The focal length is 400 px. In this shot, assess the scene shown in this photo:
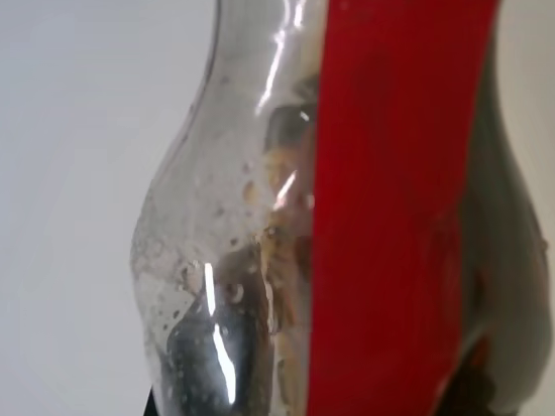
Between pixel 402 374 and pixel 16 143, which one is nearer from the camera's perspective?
pixel 402 374

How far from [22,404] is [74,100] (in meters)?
0.24

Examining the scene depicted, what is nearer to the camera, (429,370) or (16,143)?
(429,370)

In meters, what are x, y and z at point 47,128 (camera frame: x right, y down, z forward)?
(-0.180, -0.063, 0.308)

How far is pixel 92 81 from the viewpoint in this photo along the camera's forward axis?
30.5 centimetres

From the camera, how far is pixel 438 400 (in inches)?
2.53

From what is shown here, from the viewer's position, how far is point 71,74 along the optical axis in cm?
30.6

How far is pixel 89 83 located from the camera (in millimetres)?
305

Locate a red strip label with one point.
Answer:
(394, 220)

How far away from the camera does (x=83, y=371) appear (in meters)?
0.30

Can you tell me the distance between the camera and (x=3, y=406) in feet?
0.99

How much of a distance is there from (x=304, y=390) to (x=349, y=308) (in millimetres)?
33

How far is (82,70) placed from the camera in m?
0.30

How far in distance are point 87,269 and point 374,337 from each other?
28.2 centimetres

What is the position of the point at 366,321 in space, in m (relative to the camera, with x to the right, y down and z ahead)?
(0.020, 0.026, 0.089)

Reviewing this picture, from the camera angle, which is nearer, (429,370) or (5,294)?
(429,370)

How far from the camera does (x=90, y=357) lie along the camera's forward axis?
0.30 m

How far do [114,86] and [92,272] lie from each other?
0.479 feet
